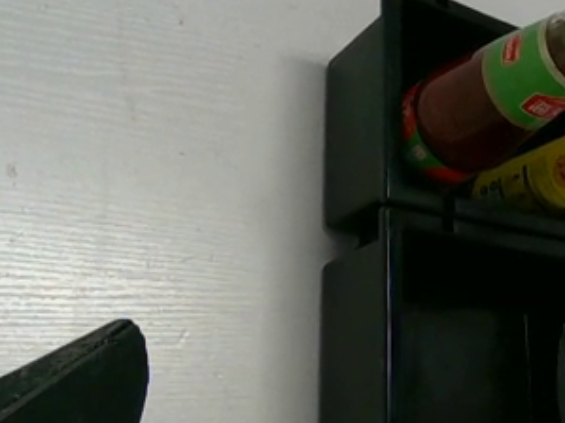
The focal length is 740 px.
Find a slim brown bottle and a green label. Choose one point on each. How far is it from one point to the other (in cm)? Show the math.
Slim brown bottle: at (467, 116), depth ≈ 32.4 cm
Green label: at (530, 91), depth ≈ 29.9 cm
Offset across the image ≈ 2.3 cm
Depth offset = 32.4 - 29.9 = 2.5 cm
Straight-line distance = sqrt(offset across the image^2 + depth offset^2) = sqrt(2.3^2 + 2.5^2) = 3.4 cm
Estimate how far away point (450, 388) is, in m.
0.424
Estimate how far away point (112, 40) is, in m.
0.366
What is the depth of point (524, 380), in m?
0.453
